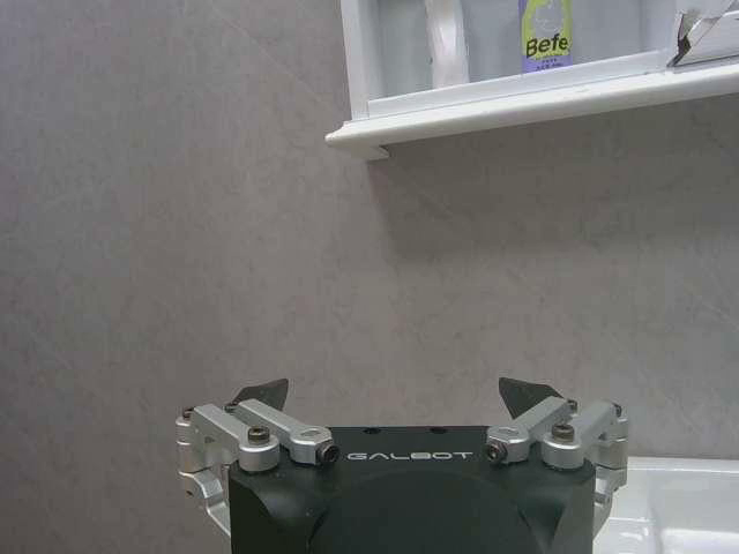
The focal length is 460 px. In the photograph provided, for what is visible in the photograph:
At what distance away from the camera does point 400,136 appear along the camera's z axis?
1.402 ft

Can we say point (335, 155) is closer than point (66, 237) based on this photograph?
Yes

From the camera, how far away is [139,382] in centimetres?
69.1

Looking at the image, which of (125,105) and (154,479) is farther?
(154,479)

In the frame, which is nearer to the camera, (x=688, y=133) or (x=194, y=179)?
(x=688, y=133)

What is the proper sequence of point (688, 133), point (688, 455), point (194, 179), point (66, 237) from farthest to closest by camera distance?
point (66, 237), point (194, 179), point (688, 455), point (688, 133)

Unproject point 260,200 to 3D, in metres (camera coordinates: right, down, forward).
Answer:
(-0.146, -0.109, 0.597)

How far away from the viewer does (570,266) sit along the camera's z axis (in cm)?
49.8

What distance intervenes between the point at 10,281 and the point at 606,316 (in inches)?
34.72

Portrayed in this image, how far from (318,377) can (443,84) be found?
1.269 ft

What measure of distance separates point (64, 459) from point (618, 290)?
34.64 inches

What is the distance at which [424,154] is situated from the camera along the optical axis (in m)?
0.53

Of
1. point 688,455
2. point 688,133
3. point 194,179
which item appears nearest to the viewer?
point 688,133

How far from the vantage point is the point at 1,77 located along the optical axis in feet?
2.25

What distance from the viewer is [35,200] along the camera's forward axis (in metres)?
0.70

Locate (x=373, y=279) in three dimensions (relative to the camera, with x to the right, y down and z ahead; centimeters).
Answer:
(0.3, -0.4, 56.4)

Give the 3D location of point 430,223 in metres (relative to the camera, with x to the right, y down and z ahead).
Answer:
(0.069, -0.070, 0.535)

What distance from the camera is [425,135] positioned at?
16.66 inches

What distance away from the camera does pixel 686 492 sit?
0.47 m

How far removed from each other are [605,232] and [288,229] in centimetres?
37.5

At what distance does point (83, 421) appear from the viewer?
2.406ft

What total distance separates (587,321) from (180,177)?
551mm

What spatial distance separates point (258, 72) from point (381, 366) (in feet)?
1.34
